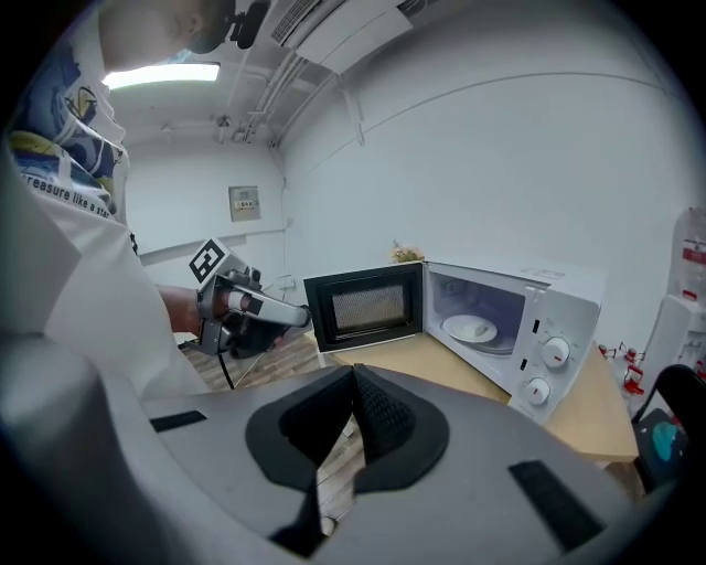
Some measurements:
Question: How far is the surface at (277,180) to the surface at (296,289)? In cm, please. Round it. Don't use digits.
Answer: One hundred ninety-six centimetres

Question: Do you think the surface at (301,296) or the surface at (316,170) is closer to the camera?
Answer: The surface at (316,170)

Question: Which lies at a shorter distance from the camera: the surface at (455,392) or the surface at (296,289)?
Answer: The surface at (455,392)

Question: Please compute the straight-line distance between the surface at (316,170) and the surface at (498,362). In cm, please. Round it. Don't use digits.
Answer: Two hundred thirty-nine centimetres

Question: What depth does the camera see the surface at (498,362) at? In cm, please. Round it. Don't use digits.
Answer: Twenty-eight centimetres

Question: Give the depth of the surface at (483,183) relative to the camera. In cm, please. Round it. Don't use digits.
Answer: Seventy-nine centimetres

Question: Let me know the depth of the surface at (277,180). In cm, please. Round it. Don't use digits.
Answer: Two hundred forty-eight centimetres

